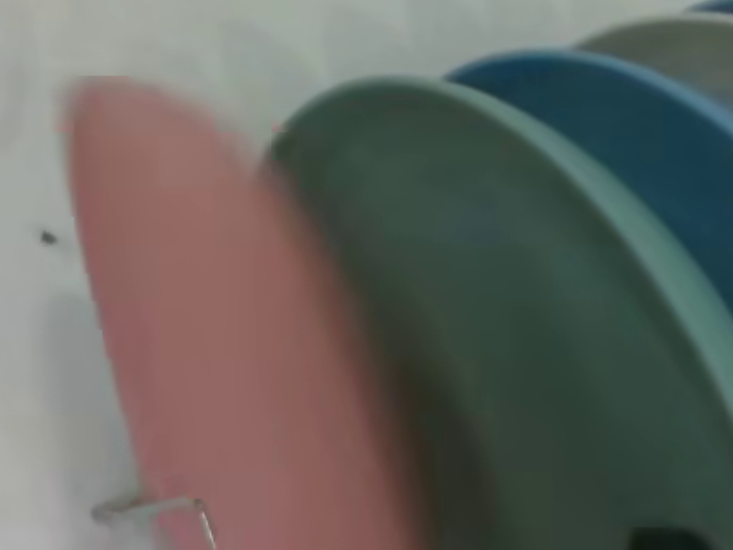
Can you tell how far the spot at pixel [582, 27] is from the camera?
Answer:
Roughly 47.4 cm.
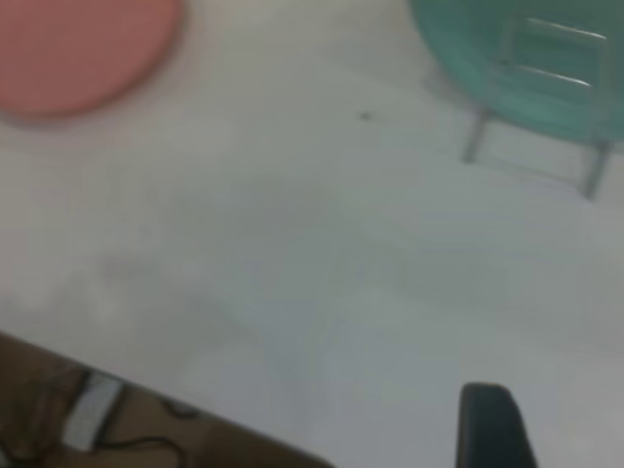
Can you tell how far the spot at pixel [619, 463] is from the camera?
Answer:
Roughly 40.7 cm.
